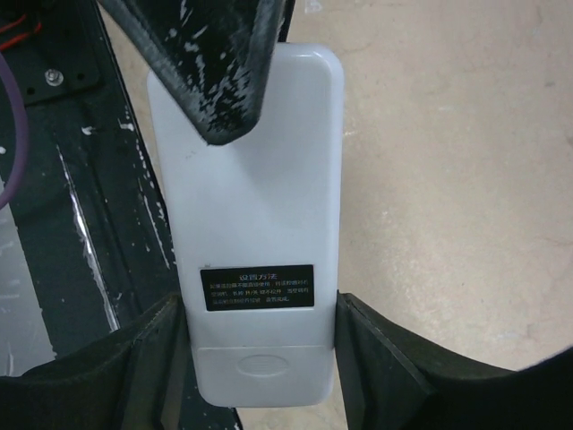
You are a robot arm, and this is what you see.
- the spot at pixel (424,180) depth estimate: 0.345 m
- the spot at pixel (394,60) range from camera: 0.356 m
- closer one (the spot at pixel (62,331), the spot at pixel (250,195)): The spot at pixel (250,195)
